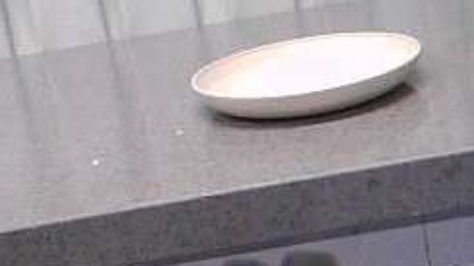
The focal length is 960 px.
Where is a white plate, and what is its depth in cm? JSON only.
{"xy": [317, 70], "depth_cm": 86.2}
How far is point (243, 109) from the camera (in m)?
0.751
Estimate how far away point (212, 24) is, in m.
1.244
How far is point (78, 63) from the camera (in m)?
1.137
